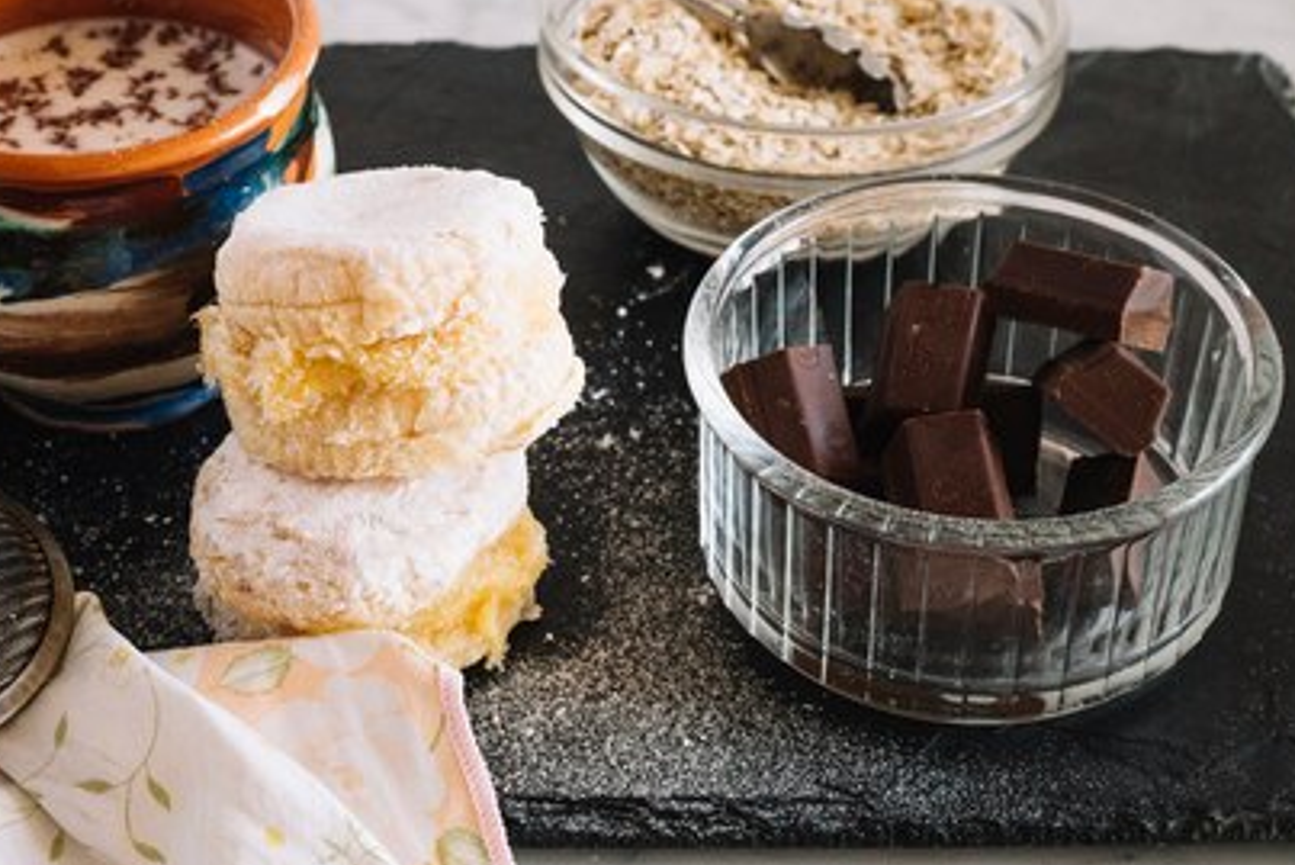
Operator: At what distance from the camera does the glass bowl of chocolate at column 975, row 442 appear in cm?
Robot: About 78.0 cm
Operator: Please determine how far apart the chocolate chunk at column 1084, row 294 and the glass bowl of chocolate at column 975, row 442 are. Give it in cm.
Robot: About 5.1 cm
Operator: How far from the ceramic mug at column 49, row 220 is the glass bowl of oats at column 759, row 123 in cm?
Robot: About 15.3 cm
